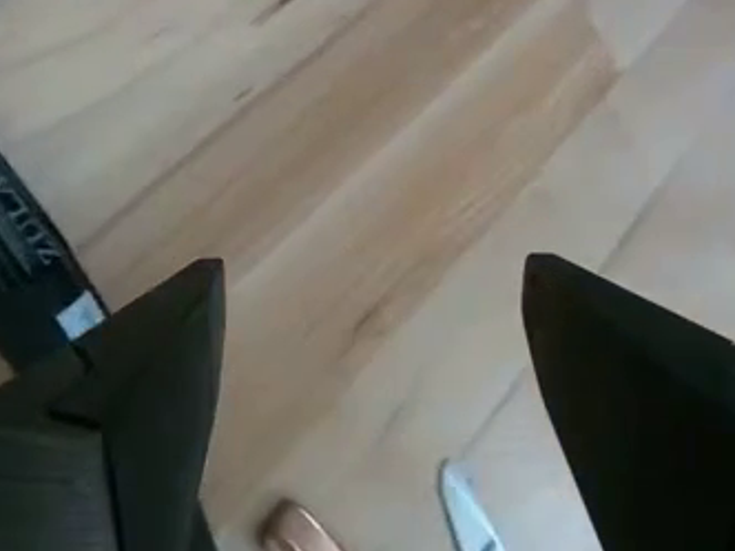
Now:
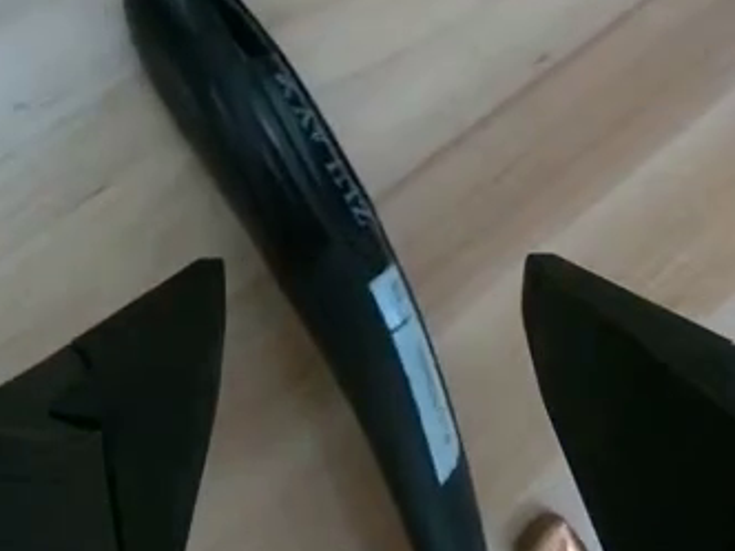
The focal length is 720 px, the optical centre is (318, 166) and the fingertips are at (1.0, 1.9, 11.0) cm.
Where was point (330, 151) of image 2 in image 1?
[16, 199]
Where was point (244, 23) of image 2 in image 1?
out of view
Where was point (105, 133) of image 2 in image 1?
out of view
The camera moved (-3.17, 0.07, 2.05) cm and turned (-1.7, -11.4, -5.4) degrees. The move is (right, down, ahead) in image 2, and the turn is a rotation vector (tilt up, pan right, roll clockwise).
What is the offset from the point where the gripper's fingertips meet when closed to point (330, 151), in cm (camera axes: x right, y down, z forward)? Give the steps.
Match in image 1: (16, 199)
Lens distortion: small
Without the rotation = (16, 199) rotated by (1.7, 11.4, 5.4) degrees = (173, 156)
Shift in x = 173 - 330 = -157 px
Pixels from centre = 173 - 318 = -145 px
Depth = (focal length * move right - pixels from centre * move ahead) / shift = (720 * (-3.17) - (-145) * 2.05) / (-157) = (-2282.4 - (-297.25)) / (-157) = -1985.15 / (-157) = 12.6 cm
Right of the camera = (x - centre x) * depth / focal length = (330 - 318) * 12.6 / 720 = 0.2 cm
Down from the camera = (y - centre y) * depth / focal length = (151 - 166) * 12.6 / 720 = -0.3 cm
From the fingertips = (right, down, depth) - fingertips = (0.2, -0.3, 12.6) - (1.0, 1.9, 11.0) = (-0.8, -2.2, 1.6) cm
Would the fingertips close on that exact spot? no
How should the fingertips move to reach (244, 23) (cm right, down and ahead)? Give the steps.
Match in image 1: out of view, so can't triangulate
Depth ~ 12.3 cm
Right of the camera = (x - centre x) * depth / focal length = (244 - 318) * 12.3 / 720 = -1.3 cm
Down from the camera = (y - centre y) * depth / focal length = (23 - 166) * 12.3 / 720 = -2.4 cm
From the fingertips = (right, down, depth) - fingertips = (-1.3, -2.4, 12.3) - (1.0, 1.9, 11.0) = (-2.3, -4.3, 1.3) cm
Would the fingertips close on that exact spot? no
